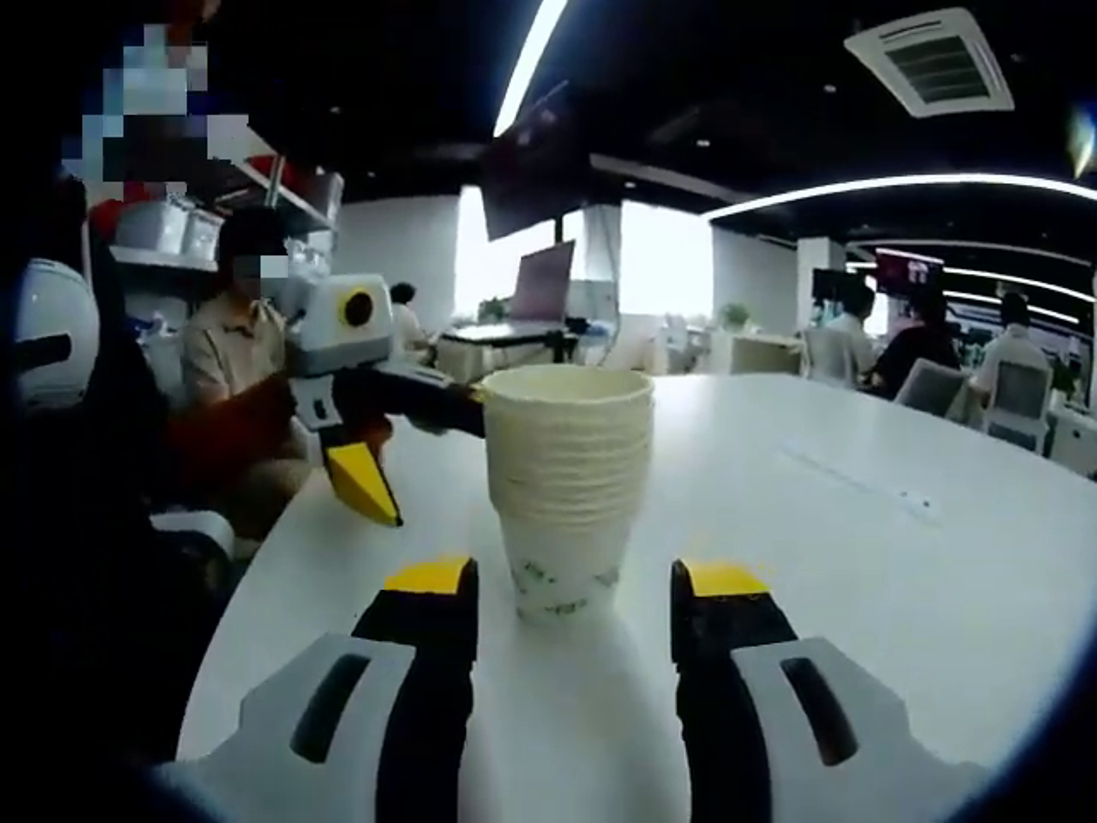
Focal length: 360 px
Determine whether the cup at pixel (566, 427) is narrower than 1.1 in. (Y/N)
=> N.
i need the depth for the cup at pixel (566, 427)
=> 12.5 cm.
